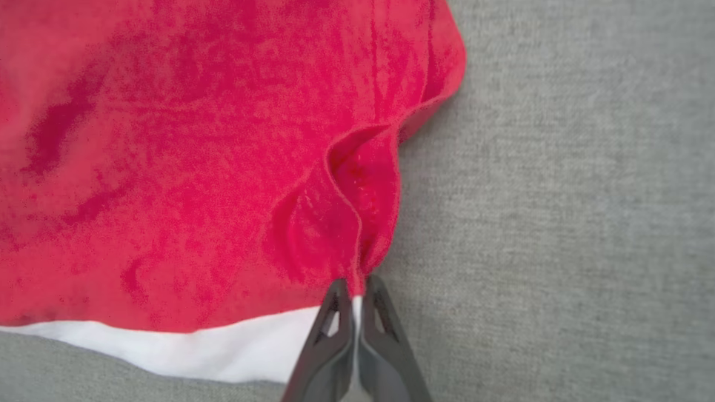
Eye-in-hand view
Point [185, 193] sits 5.4in from the camera.
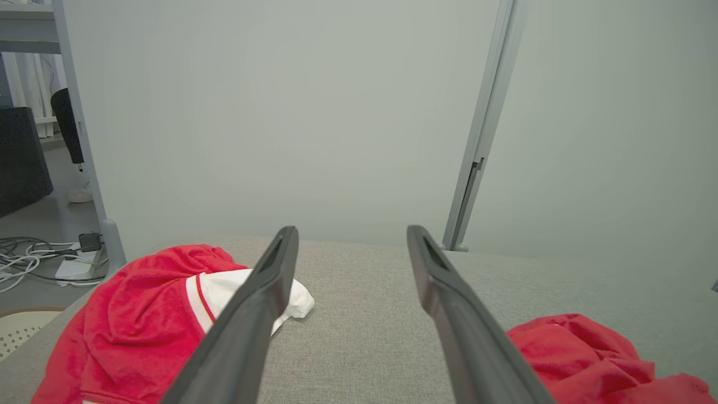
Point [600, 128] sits 27.3in from the camera.
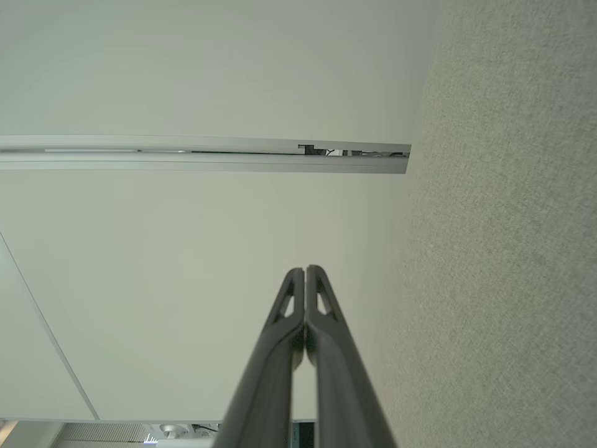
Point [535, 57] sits 6.5in from the camera.
